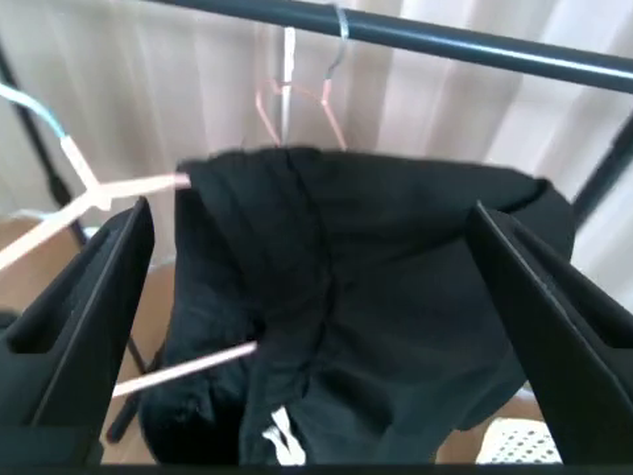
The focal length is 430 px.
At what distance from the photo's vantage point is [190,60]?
0.932m

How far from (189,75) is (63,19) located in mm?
342

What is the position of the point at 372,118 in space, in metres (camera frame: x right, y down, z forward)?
(0.113, -0.247, 0.896)

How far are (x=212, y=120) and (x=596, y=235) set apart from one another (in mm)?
887

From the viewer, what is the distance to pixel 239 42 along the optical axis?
867 millimetres

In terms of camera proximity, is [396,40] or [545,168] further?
[545,168]

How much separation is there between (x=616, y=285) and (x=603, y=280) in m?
0.028

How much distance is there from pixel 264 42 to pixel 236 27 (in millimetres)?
64

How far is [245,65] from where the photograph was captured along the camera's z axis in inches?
35.56

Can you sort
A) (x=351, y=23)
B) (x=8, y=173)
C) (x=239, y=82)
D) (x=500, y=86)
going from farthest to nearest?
(x=8, y=173) → (x=239, y=82) → (x=500, y=86) → (x=351, y=23)

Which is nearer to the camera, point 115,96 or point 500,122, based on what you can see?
point 500,122

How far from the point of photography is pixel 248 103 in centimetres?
97.5

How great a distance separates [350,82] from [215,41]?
293 millimetres

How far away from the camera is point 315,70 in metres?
0.854

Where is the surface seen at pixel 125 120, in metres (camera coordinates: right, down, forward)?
(-0.531, -0.325, 1.139)

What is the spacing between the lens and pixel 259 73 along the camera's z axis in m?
0.910

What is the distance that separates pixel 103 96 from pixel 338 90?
65.9cm

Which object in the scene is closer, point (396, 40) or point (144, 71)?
point (396, 40)

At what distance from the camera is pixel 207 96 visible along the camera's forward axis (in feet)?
3.190

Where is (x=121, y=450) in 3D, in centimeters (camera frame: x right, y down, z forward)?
(-57.9, 63.5, 120.9)

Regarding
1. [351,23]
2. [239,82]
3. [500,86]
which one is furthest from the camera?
[239,82]

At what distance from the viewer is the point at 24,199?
1.691 meters

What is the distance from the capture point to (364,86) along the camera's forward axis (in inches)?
33.87
